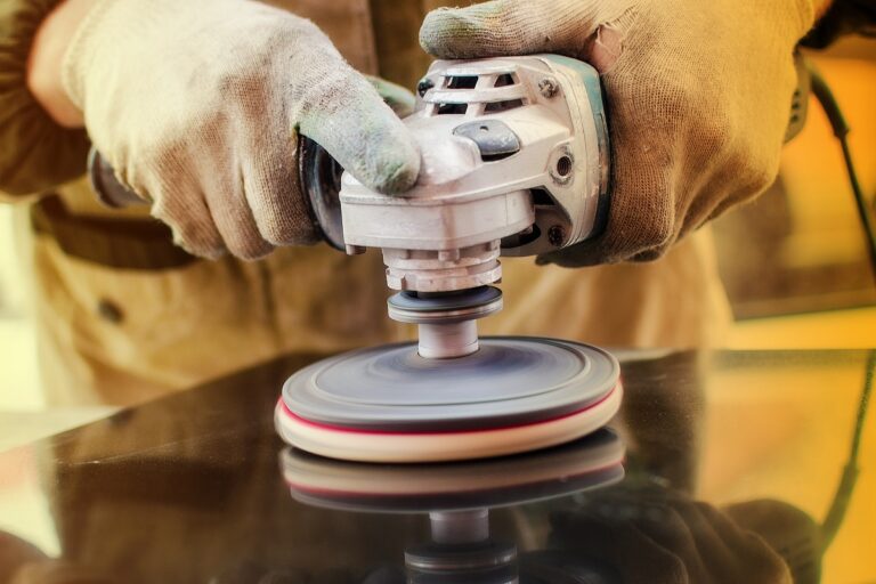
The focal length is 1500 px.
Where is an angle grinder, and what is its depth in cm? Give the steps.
Pixel: (451, 269)
Endpoints: (396, 461), (533, 55)
Apparent size = √((533 - 396)² + (461 - 55)²) = 428 px
Actual size ≈ 16.0 cm
Depth = focal length × actual size / apparent size = 1500 × 16.0 / 428 = 56.1 cm
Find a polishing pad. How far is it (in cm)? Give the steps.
Pixel: (449, 402)
Endpoints: (275, 419), (617, 388)
Apparent size = √((617 - 275)² + (419 - 388)²) = 343 px
Actual size ≈ 12.9 cm
Depth = focal length × actual size / apparent size = 1500 × 12.9 / 343 = 56.4 cm
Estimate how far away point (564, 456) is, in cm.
55.2
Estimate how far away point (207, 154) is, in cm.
61.9
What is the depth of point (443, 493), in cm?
52.6
